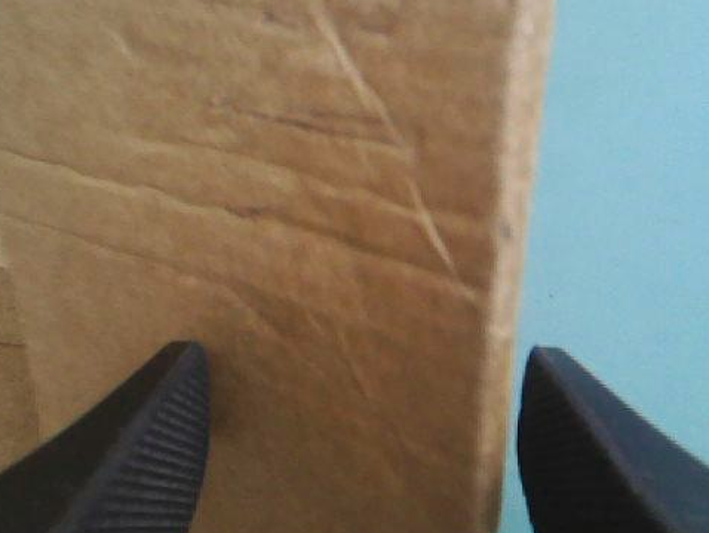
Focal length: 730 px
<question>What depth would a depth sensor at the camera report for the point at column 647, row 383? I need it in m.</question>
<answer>0.218 m</answer>
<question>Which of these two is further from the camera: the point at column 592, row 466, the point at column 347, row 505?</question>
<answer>the point at column 347, row 505</answer>
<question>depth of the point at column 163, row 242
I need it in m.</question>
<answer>0.123 m</answer>
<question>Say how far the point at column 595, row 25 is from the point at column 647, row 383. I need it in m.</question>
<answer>0.131 m</answer>
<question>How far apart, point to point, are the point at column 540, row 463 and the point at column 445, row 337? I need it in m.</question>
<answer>0.028 m</answer>
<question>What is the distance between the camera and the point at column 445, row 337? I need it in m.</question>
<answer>0.100 m</answer>
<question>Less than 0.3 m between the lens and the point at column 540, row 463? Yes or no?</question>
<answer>yes</answer>
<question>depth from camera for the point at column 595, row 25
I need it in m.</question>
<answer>0.264 m</answer>
